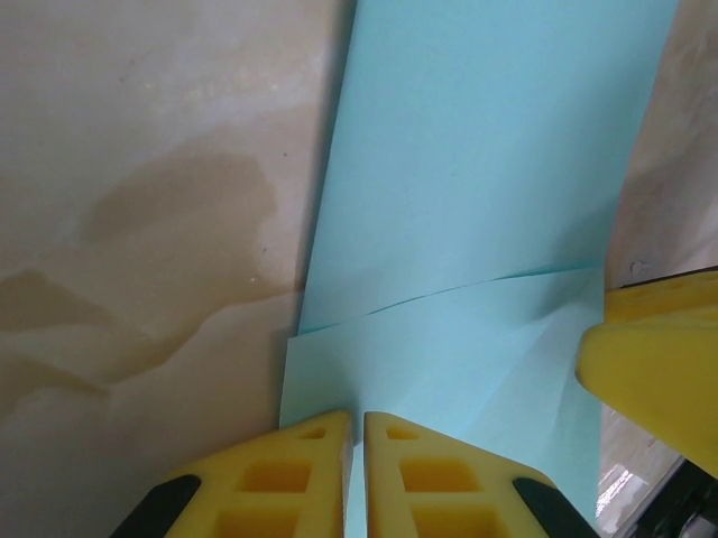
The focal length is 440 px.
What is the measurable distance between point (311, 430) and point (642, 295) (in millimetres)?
110

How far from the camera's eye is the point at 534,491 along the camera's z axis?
0.061 m

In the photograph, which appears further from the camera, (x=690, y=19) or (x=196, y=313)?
(x=690, y=19)

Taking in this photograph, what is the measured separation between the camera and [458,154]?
0.085 m

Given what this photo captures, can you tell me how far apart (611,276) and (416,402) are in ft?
0.290

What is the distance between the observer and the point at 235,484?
0.063 meters

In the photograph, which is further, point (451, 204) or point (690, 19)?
point (690, 19)

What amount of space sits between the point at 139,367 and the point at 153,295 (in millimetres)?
11

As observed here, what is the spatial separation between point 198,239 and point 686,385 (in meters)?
0.099

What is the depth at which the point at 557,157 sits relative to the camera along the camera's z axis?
0.104m

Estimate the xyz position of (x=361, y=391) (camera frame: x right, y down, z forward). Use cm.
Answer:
(0.2, 2.5, 9.2)

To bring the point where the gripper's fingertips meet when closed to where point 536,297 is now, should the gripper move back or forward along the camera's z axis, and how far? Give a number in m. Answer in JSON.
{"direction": "forward", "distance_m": 0.025}

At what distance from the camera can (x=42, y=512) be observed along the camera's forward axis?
0.062 meters

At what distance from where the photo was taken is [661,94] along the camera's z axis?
0.410 feet

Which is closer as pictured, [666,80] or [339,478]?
[339,478]

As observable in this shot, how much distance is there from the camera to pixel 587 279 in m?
0.134

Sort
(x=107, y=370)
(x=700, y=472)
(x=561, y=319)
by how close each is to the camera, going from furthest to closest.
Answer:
(x=700, y=472)
(x=561, y=319)
(x=107, y=370)

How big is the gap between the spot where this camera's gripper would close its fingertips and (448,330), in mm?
31

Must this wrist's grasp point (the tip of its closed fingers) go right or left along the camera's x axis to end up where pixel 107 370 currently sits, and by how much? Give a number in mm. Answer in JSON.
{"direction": "left", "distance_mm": 35}

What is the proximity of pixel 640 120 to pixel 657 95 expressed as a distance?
11 mm

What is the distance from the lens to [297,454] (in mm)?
71

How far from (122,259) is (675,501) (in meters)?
0.437

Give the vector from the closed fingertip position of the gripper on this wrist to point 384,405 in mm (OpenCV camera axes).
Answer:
(6, -5, 4)

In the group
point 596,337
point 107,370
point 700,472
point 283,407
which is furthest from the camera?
point 700,472

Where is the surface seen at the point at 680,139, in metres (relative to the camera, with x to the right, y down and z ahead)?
(0.107, -0.043, 0.142)

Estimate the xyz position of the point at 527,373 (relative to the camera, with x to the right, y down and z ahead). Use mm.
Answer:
(52, 30, 129)

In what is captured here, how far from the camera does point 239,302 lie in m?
0.069
